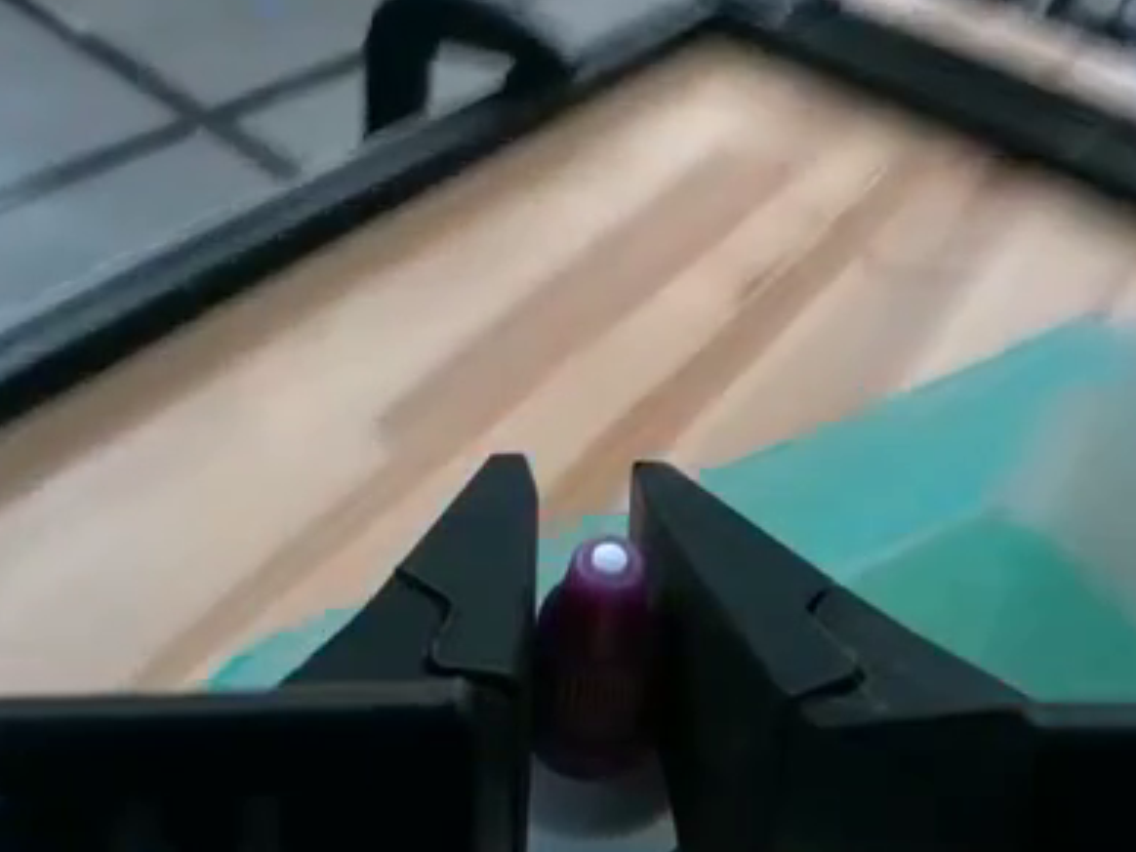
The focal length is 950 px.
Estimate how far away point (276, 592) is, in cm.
24.1
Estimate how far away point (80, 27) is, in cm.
229.6
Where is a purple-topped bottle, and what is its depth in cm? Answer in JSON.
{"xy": [592, 616], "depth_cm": 8.6}
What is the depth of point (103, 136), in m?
1.95
